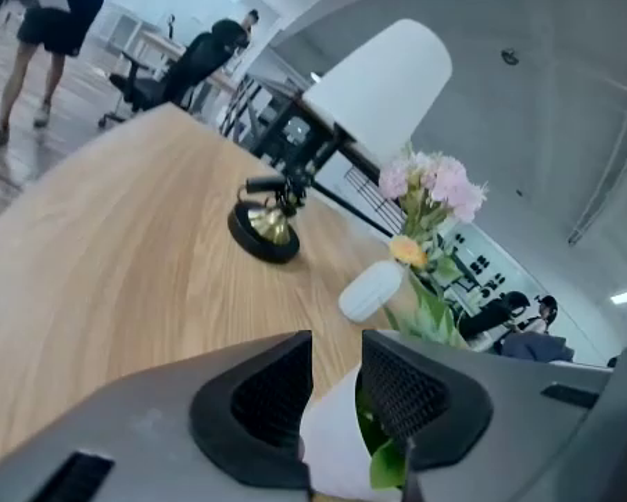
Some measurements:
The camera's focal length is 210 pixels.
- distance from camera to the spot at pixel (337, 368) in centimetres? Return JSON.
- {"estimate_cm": 25.1}
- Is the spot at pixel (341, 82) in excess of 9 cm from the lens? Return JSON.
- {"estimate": true}
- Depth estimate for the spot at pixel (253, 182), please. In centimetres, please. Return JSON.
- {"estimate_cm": 28.4}
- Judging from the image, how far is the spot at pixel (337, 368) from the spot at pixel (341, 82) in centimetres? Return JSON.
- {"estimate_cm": 34.4}
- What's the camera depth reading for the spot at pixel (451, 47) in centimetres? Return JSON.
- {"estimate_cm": 187.5}
